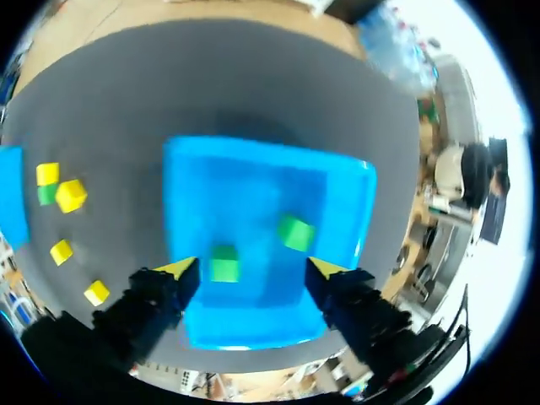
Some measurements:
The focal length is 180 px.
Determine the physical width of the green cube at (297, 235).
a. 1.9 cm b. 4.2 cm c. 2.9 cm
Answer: b
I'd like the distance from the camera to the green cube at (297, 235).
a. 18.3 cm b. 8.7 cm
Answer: a
